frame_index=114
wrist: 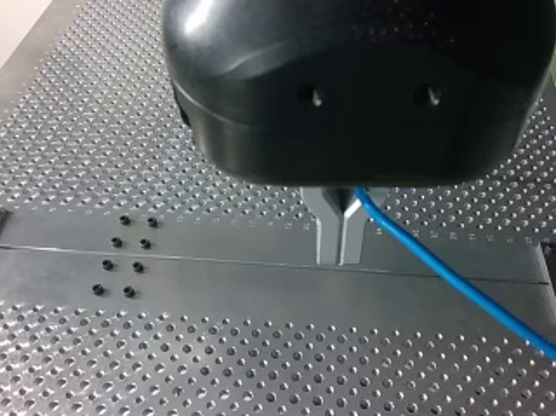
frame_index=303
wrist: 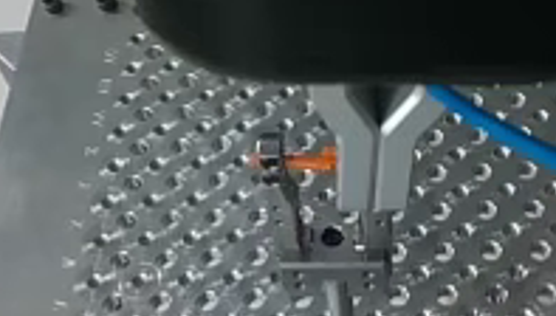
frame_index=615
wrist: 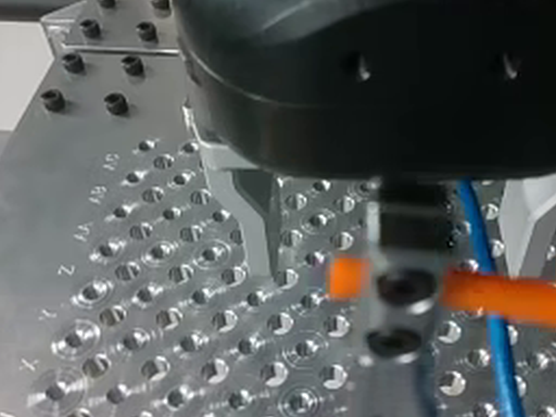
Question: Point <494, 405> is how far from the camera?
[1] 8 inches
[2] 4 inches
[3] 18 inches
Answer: [1]

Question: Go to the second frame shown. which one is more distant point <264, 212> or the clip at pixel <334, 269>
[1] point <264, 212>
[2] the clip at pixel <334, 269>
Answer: [1]

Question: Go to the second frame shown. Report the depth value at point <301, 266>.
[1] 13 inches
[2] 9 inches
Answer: [2]

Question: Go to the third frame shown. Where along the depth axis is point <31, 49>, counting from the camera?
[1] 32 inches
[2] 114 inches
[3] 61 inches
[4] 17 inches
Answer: [4]

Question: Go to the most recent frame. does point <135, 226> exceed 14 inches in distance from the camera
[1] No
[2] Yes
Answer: [1]

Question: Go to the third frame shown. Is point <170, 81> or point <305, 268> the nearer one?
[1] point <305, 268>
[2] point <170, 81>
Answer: [1]

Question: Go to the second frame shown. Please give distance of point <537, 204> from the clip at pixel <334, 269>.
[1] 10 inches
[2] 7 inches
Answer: [2]

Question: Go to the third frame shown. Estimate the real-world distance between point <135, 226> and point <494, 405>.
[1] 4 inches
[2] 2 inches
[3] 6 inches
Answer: [3]

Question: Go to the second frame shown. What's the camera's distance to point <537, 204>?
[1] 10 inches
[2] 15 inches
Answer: [2]

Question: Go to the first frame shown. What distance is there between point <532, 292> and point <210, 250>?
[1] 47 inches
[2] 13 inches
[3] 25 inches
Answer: [2]

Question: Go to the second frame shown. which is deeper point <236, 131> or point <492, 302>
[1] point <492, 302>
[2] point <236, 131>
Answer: [2]

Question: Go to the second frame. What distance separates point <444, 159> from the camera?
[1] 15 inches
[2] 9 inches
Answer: [1]

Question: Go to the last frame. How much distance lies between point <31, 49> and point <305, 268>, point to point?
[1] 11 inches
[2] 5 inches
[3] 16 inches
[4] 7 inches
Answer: [1]

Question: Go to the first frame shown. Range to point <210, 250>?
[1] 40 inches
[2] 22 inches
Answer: [2]

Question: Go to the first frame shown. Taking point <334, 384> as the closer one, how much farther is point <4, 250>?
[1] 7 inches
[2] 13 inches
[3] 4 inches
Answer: [3]

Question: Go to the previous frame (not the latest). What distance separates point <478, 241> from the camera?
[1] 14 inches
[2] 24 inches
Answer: [1]

